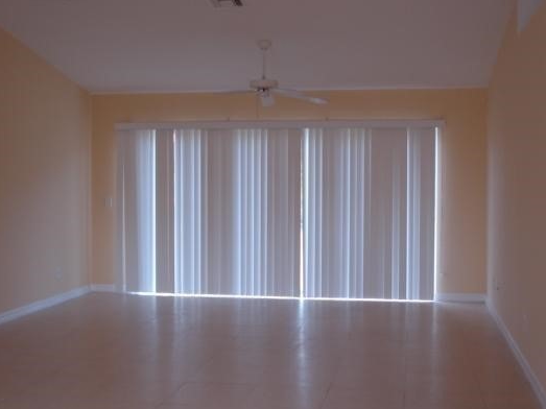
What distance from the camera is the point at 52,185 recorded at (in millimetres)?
7056

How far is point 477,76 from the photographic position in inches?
267

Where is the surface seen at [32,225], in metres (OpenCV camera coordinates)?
(-2.69, 0.24, 6.63)

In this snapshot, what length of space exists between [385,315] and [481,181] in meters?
2.15

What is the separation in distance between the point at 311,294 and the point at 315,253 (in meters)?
0.54

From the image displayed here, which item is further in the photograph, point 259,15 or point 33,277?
point 33,277

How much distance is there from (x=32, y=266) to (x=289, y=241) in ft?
9.92

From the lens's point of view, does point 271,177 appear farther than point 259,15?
Yes

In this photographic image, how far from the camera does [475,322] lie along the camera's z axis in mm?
6096

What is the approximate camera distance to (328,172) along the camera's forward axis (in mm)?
7321

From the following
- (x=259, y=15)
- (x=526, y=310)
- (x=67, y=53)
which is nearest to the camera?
(x=526, y=310)

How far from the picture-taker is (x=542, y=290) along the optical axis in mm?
3771

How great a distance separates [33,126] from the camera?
21.9 ft

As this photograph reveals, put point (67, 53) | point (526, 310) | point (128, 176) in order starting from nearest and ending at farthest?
point (526, 310) → point (67, 53) → point (128, 176)

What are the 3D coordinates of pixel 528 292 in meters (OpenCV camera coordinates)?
(1.89, 0.65, 4.23)

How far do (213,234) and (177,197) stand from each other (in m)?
0.68

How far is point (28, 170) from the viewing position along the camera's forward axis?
6.57 metres

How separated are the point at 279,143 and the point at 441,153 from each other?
205cm

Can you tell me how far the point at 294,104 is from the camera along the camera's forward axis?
746cm

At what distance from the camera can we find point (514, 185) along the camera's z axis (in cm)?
482

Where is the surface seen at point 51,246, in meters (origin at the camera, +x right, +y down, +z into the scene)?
(-2.64, 0.50, 7.05)

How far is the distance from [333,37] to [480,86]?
2316 mm
